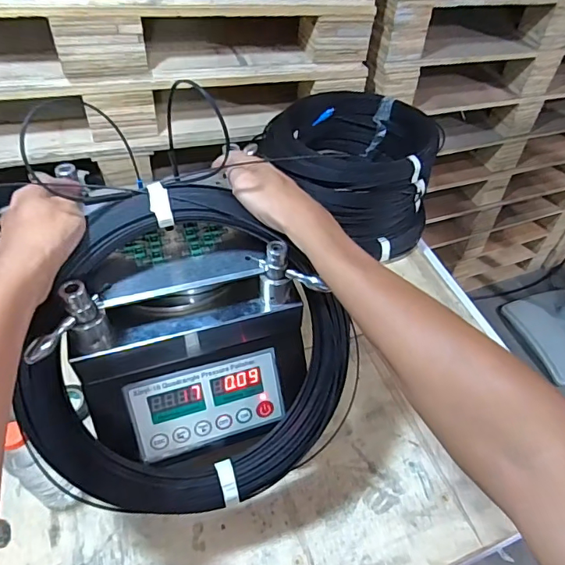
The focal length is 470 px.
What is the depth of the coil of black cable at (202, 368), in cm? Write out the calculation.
Endpoints: (23, 349), (350, 347)
Actual span ~ 30.7 cm
Span in pixels = sqrt((350 - 23)**2 + (349 - 347)**2) = 327 px
Depth = focal length * actual span / span in pixels = 470 * 30.7 / 327 = 44.1 cm
